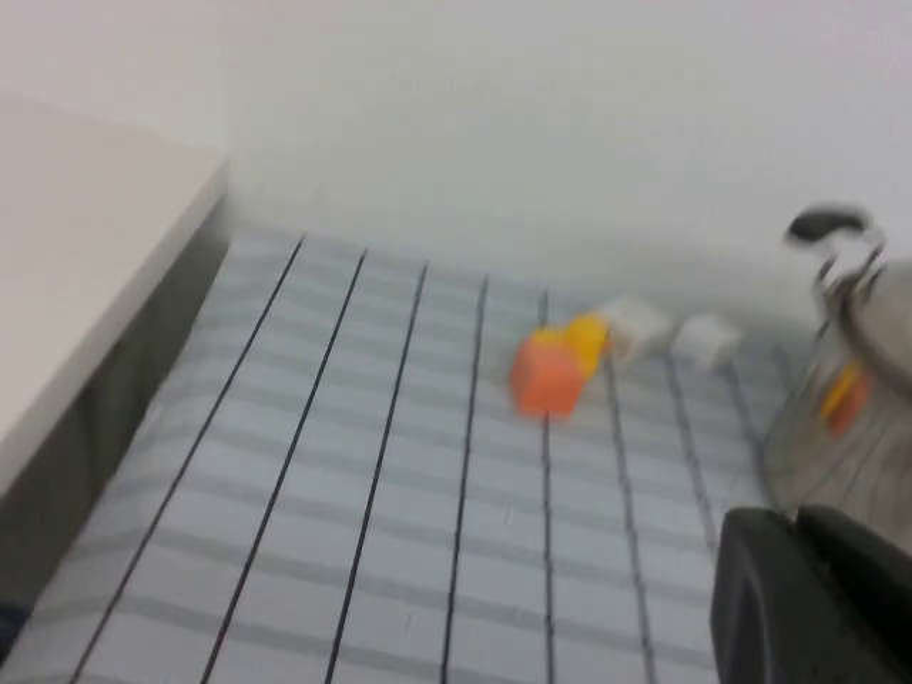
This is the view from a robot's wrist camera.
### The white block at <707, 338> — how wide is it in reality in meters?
I'd put it at 0.043m.

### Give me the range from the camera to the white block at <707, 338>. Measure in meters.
0.643m.

